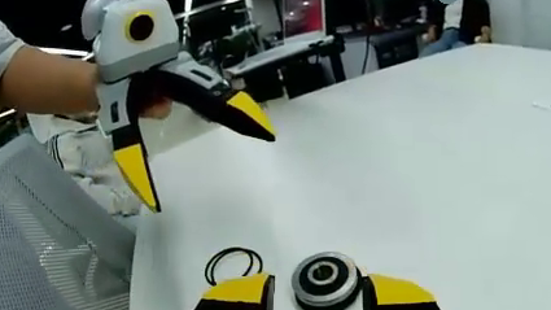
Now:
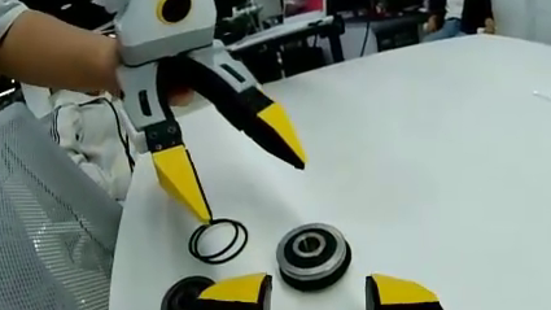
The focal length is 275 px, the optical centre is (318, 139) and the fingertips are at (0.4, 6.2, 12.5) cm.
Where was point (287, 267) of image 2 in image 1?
[302, 295]
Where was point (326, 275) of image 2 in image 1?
[339, 301]
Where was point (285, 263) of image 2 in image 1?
[301, 291]
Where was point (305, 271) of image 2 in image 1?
[319, 298]
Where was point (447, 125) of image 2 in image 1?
[449, 142]
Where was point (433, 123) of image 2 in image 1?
[435, 141]
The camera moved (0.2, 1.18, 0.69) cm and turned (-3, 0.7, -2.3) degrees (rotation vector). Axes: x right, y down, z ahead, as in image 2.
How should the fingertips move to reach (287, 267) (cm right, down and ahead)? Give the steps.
Match in image 1: (302, 295)
Lens distortion: too large to triangulate
Depth ≈ 14.1 cm
Right of the camera ≈ -1.7 cm
Down from the camera ≈ 7.2 cm
Offset = (right, down, depth) − fingertips = (-1.7, 7.2, 14.1) − (0.4, 6.2, 12.5) = (-2.1, 1.0, 1.6) cm
Between the fingers? no
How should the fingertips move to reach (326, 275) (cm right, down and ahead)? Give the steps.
Match in image 1: (339, 301)
Lens distortion: too large to triangulate
Depth ≈ 13.6 cm
Right of the camera ≈ 0.5 cm
Down from the camera ≈ 7.4 cm
Offset = (right, down, depth) − fingertips = (0.5, 7.4, 13.6) − (0.4, 6.2, 12.5) = (0.1, 1.2, 1.1) cm
Between the fingers? maybe
